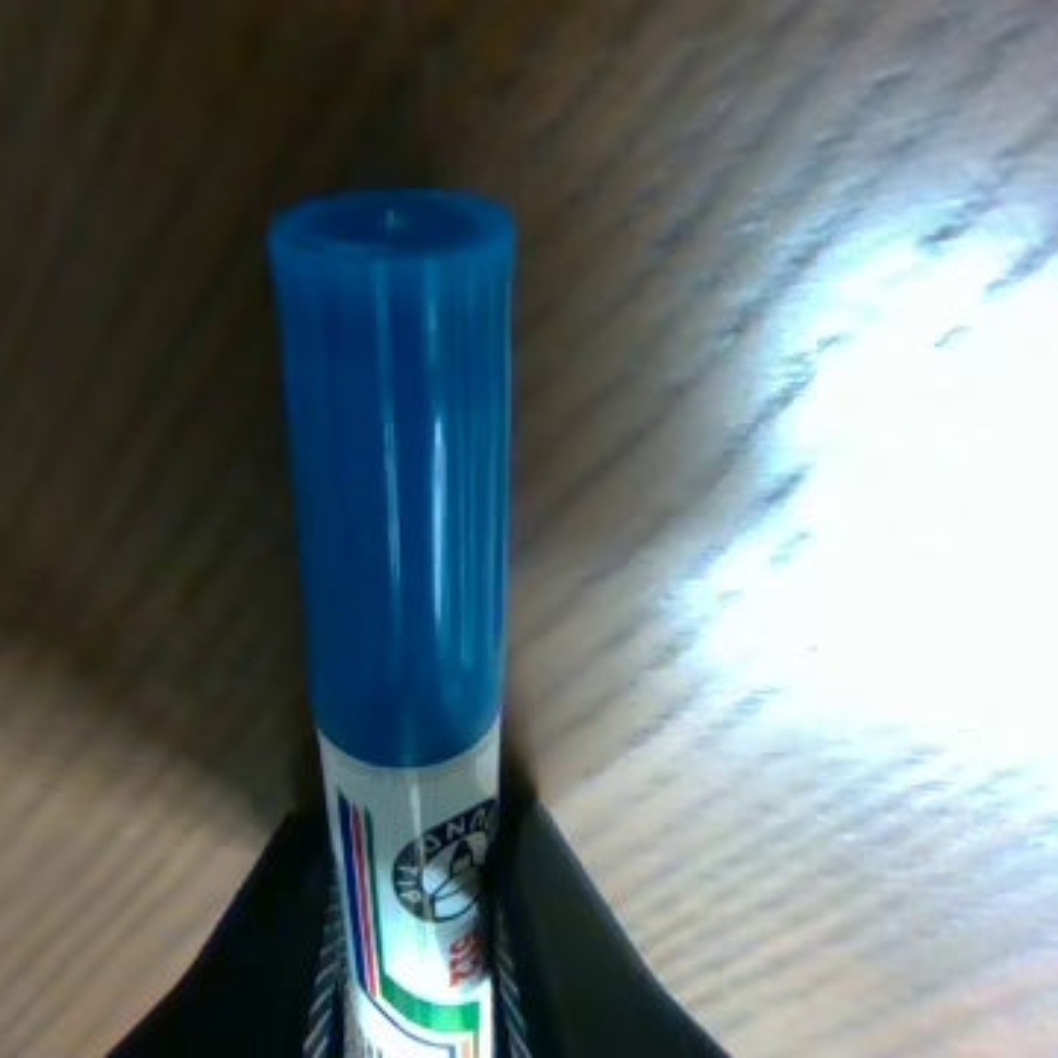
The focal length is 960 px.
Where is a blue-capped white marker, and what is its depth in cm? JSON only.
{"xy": [392, 260], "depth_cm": 5.3}
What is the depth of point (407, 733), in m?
0.071
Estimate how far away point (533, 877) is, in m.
0.077
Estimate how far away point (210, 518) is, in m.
0.078
